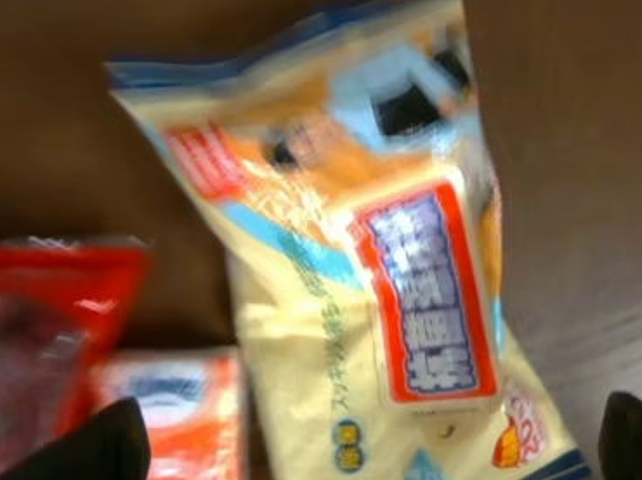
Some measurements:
The gripper is lined up with the yellow snack bag at pixel 316,137 once it moves 2.1 cm left and 1.4 cm up.
For the fingertips to be even with the yellow snack bag at pixel 316,137, the arm must advance 11.9 cm.
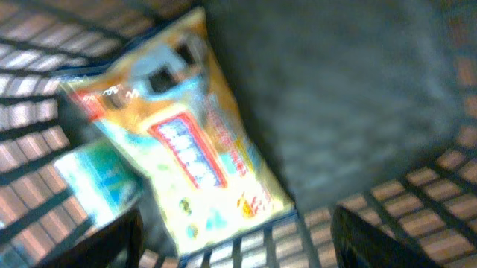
The gripper is lined up with the yellow snack bag at pixel 158,103 once it moves 6.4 cm left and 0.9 cm up.
For the fingertips to be even with the yellow snack bag at pixel 158,103, the arm must advance 11.4 cm.
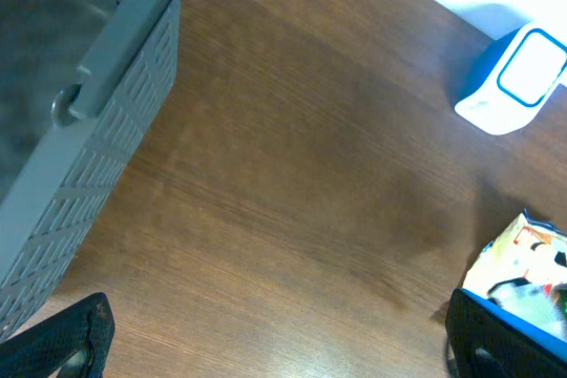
For the fingertips to be even with the grey basket at pixel 12,248, the arm must advance 4.9 cm.
